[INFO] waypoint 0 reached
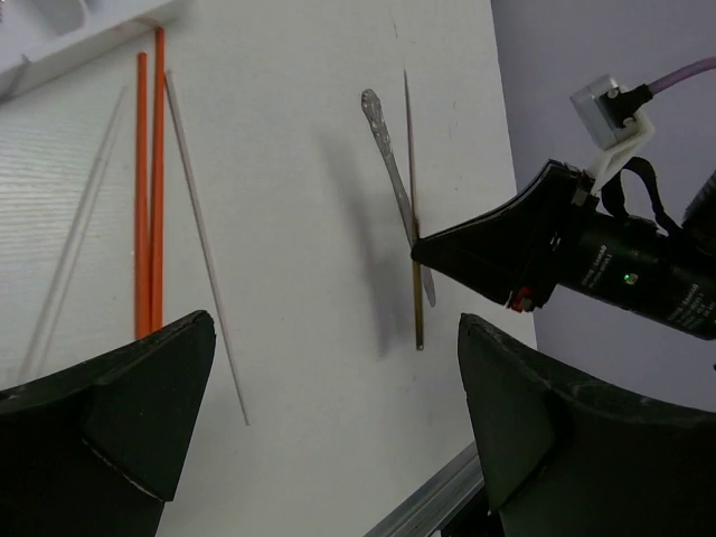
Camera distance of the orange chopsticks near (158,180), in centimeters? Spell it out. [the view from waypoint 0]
twenty-six centimetres
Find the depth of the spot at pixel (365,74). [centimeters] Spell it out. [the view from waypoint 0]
forty-two centimetres
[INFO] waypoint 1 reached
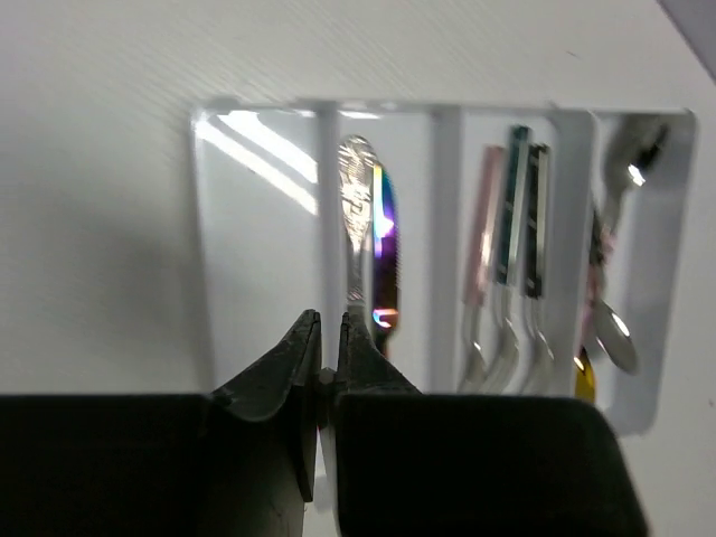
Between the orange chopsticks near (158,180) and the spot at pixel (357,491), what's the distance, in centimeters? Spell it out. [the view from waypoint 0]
twenty-nine centimetres
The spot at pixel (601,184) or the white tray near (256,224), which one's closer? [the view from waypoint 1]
the white tray near (256,224)
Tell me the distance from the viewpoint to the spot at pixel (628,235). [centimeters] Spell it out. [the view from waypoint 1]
thirty-eight centimetres
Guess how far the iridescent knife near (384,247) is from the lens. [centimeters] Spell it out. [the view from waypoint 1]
thirty centimetres
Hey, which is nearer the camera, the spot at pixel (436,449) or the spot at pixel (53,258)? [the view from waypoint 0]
the spot at pixel (53,258)
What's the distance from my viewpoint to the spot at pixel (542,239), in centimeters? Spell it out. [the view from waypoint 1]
thirty-four centimetres
